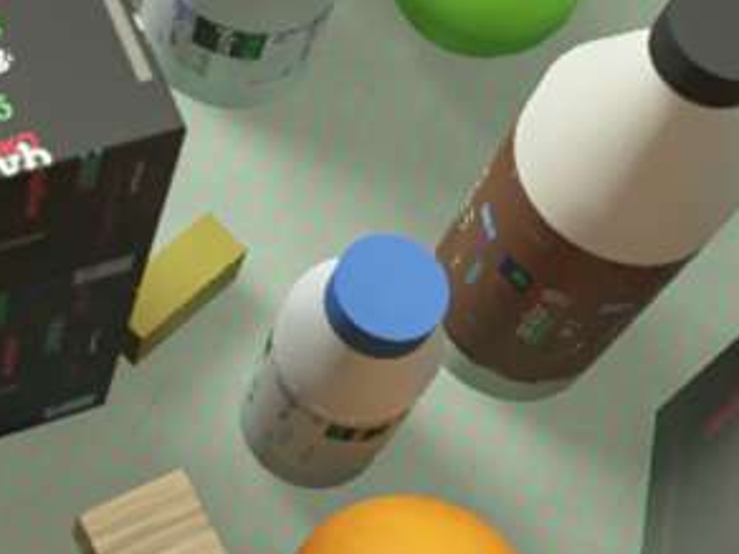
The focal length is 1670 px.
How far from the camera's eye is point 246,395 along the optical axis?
0.50 metres

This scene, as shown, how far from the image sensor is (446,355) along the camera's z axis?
0.53 metres

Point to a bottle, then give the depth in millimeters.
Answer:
(345, 363), 441 millimeters

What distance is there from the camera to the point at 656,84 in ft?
1.36

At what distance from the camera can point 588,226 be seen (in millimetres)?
440

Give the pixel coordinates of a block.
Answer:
(148,545)

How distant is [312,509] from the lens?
1.657 ft
